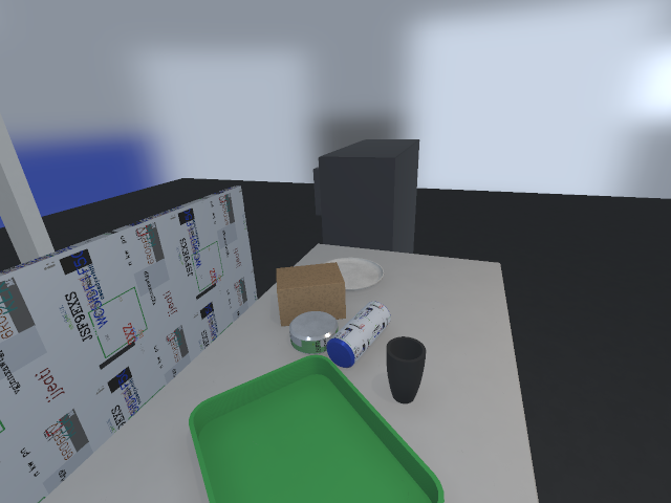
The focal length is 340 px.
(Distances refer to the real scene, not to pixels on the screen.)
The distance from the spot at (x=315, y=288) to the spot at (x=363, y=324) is 11.9 cm.
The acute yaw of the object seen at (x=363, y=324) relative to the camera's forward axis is 35°.
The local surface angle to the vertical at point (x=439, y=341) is 90°.
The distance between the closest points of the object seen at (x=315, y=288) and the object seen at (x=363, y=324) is 3.7 cm.
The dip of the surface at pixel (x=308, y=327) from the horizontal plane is 0°.
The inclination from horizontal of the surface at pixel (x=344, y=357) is 90°.
